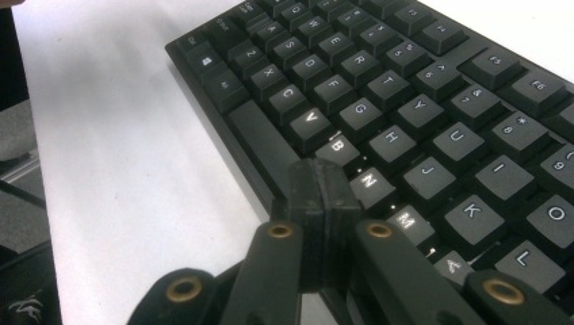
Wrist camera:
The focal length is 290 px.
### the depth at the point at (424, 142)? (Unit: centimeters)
Approx. 11.3 centimeters.

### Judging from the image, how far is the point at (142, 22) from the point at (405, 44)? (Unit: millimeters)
Approx. 192 millimeters.

